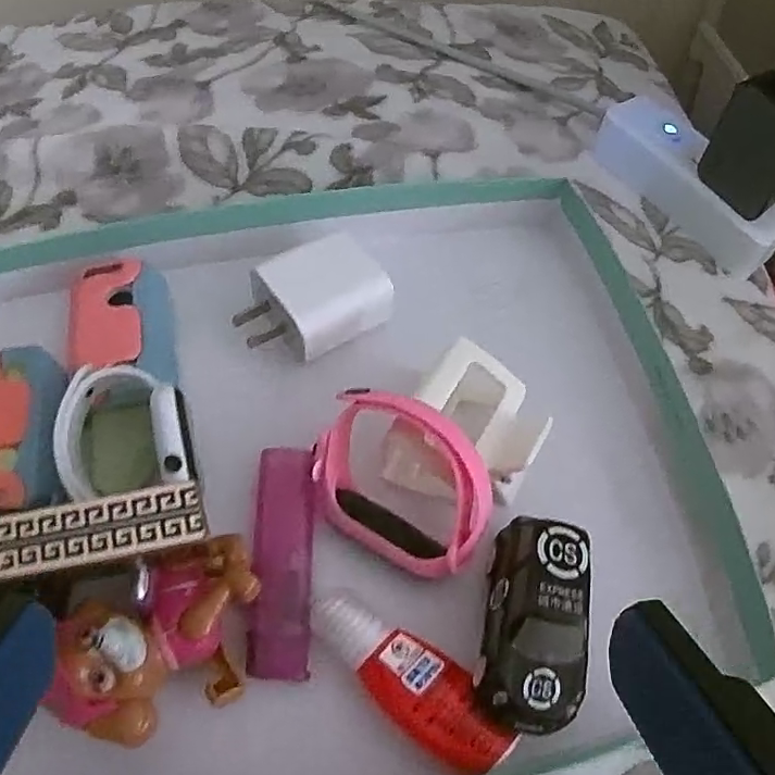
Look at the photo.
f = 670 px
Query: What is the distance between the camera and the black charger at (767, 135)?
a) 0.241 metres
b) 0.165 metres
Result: a
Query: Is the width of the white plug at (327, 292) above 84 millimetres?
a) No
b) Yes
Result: a
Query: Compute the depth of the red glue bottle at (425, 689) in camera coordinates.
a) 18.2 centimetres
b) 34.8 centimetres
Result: a
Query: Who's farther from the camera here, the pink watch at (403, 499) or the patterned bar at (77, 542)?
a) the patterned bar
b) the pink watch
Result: b
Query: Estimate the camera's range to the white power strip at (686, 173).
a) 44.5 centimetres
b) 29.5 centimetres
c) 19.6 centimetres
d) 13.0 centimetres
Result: b
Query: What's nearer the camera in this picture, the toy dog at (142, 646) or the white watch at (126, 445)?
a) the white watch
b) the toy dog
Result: b
